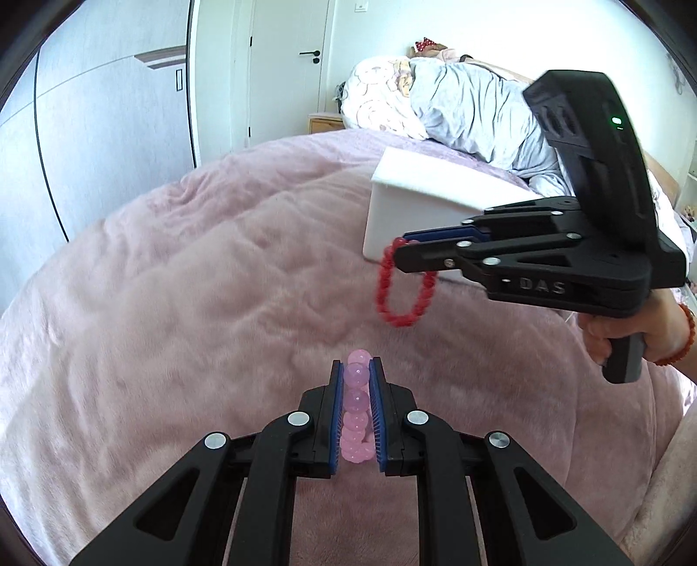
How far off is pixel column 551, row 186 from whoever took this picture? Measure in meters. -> 0.666
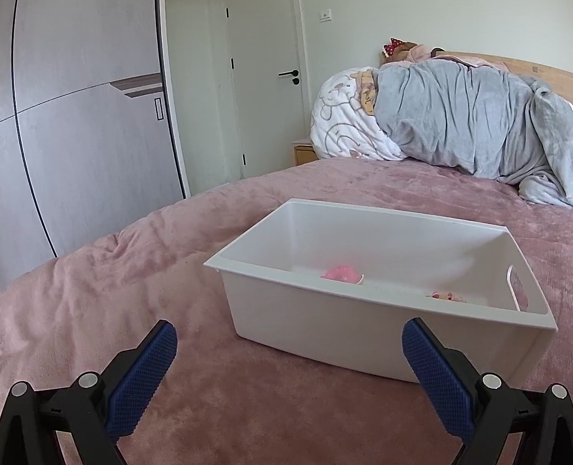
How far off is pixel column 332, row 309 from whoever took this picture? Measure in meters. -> 0.204
